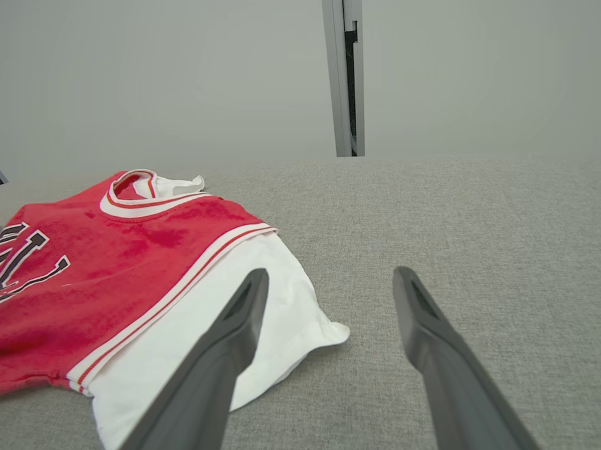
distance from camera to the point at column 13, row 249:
254 millimetres
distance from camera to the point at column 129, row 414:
154 millimetres
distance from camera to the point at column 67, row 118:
794 millimetres
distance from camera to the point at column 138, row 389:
163 millimetres
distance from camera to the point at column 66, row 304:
204 millimetres
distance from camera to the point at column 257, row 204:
314 millimetres
